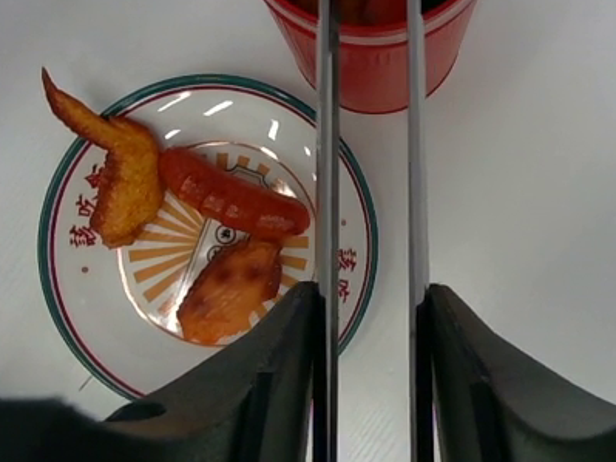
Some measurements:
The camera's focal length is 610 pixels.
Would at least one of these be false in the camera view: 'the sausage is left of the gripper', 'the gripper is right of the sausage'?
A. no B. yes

A.

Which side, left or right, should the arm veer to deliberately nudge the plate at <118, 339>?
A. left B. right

A.

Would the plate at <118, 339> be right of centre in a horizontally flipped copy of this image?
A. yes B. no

A.

